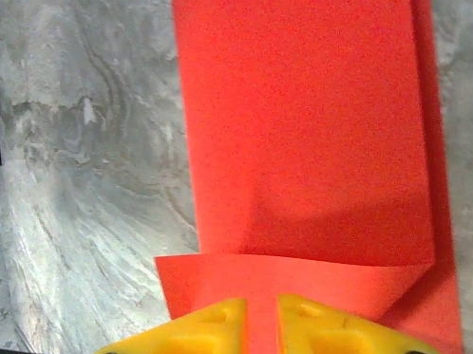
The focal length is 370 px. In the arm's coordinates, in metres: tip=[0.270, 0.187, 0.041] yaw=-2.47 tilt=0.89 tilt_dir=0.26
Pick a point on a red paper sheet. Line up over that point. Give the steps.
Red paper sheet: at (307, 48)
Going straight down, the gripper lands at: (319, 287)
Offset right in the picture ≈ -0.006 m
Offset up in the picture ≈ 0.068 m
Picture right, in the arm's axes = (cos(yaw), sin(yaw)) = (cos(-2.47), sin(-2.47)) = (-0.783, -0.622)
Picture up, in the arm's axes = (-sin(yaw), cos(yaw)) = (0.622, -0.783)
Move = offset right × picture right + offset up × picture up = -0.006 × (-0.783, -0.622) + 0.068 × (0.622, -0.783) = (0.047, -0.050) m
Target = tip + move = (0.270, 0.187) + (0.047, -0.050) = (0.317, 0.137) m
Distance to move = √(0.047² + (-0.050)²) = 0.069 m
Lined up before the move (within 0.02 m)? 0.069 ≥ 0.02, so no
